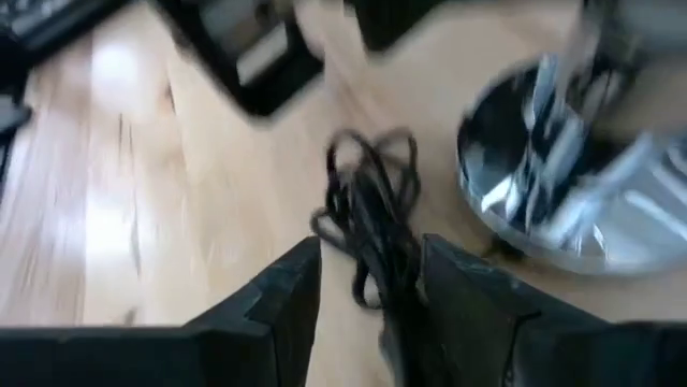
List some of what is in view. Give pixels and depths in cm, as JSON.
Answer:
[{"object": "round silver socket disc", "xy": [558, 204], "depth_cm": 12.9}]

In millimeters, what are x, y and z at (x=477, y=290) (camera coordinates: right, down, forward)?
(28, 20, 73)

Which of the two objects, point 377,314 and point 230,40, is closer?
point 230,40

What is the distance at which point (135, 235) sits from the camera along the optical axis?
0.760ft

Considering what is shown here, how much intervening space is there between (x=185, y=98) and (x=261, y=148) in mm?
107

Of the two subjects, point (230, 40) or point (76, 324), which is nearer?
point (230, 40)

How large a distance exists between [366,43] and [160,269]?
0.184m

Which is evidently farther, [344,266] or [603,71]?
[344,266]

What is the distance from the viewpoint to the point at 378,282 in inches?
5.78

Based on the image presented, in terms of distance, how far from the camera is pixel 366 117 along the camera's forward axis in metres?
0.206

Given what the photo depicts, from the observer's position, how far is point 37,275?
9.83 inches

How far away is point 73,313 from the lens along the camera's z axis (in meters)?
0.220

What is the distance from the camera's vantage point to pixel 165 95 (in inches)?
11.67

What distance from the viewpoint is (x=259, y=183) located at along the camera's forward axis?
0.700 feet

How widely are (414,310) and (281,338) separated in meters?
0.089

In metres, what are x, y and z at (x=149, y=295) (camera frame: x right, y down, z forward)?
(-0.114, 0.059, 0.205)

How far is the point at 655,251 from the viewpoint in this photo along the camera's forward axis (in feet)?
0.394

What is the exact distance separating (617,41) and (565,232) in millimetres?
66
